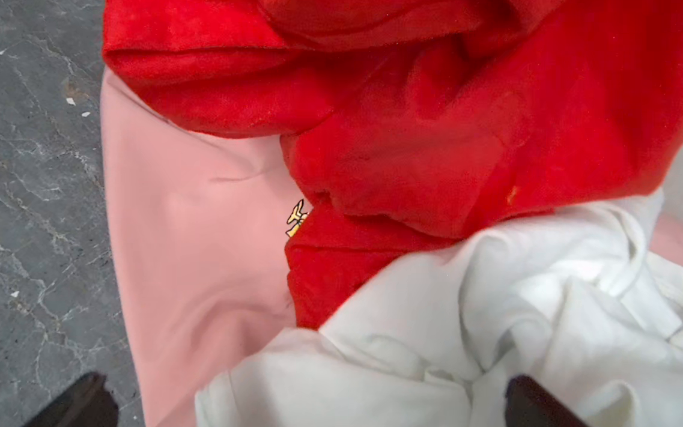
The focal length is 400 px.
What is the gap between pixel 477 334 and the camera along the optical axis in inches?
7.29

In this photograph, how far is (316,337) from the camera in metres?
0.180

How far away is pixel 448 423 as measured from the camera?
190 mm

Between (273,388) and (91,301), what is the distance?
0.117 metres

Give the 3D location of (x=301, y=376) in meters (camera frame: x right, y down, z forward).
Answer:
(-0.017, 0.060, 0.169)

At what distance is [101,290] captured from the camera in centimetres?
21.7

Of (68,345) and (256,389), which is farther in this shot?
(68,345)

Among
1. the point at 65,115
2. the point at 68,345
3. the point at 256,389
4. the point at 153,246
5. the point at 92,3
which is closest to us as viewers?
the point at 256,389

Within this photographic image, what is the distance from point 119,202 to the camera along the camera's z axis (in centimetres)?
23.0

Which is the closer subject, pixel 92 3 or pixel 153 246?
pixel 153 246

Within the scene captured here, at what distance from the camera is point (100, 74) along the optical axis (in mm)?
278

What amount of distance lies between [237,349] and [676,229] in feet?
0.993

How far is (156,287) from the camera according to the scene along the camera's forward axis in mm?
222

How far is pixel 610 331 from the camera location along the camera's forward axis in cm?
16.9

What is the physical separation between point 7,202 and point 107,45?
158 mm

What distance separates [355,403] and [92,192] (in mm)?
192

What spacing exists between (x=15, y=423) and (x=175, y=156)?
0.144m

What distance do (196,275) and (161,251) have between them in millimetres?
27

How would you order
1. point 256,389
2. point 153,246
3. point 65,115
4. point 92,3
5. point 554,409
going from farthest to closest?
point 92,3
point 65,115
point 153,246
point 256,389
point 554,409

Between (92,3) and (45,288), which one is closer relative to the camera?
(45,288)

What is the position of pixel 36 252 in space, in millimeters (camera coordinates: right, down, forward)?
(-167, 19, 211)

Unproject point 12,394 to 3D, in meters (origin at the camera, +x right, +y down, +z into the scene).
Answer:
(-0.150, 0.077, 0.183)

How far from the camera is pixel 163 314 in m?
0.216
